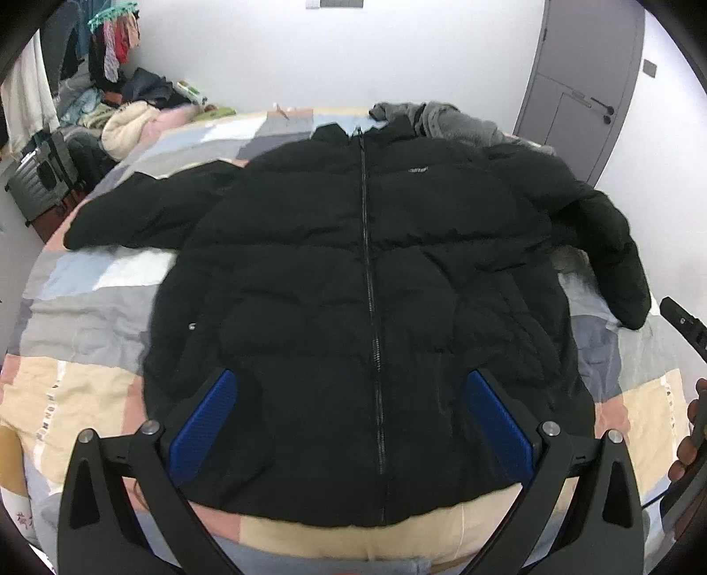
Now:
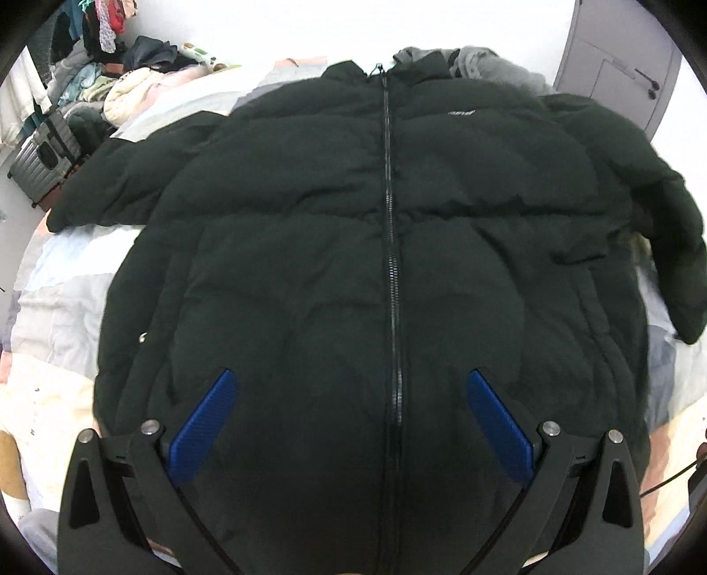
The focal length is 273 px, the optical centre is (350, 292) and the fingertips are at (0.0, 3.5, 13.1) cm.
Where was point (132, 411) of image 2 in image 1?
[185, 379]
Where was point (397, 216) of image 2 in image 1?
[371, 247]
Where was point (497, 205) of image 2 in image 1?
[438, 235]
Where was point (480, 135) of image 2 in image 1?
[429, 187]
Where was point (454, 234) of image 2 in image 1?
[409, 256]
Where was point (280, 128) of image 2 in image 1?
[286, 181]
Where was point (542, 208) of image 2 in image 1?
[472, 235]
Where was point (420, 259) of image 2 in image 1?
[387, 273]
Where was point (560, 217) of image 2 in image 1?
[485, 240]
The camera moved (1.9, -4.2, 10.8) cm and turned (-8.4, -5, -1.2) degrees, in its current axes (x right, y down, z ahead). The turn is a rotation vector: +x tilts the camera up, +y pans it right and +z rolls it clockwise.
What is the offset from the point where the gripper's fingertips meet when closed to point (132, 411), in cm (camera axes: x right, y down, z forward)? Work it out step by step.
In image 1: (185, 379)
Lens distortion: too large to triangulate
Estimated depth ≈ 14.1 cm
Right of the camera ≈ -16.4 cm
Down from the camera ≈ 8.9 cm
Offset = (right, down, depth) − fingertips = (-16.4, 8.9, 14.1) − (0.0, 3.5, 13.1) = (-16.4, 5.4, 1.0) cm
Is that point where the fingertips would close? no
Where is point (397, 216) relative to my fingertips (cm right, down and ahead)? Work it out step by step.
In image 1: (371, 247)
Lens distortion: too large to triangulate
Estimated depth ≈ 22.3 cm
Right of the camera ≈ 3.9 cm
Down from the camera ≈ -6.5 cm
Offset = (right, down, depth) − fingertips = (3.9, -6.5, 22.3) − (0.0, 3.5, 13.1) = (3.9, -10.0, 9.2) cm
Is that point where the fingertips would close? no
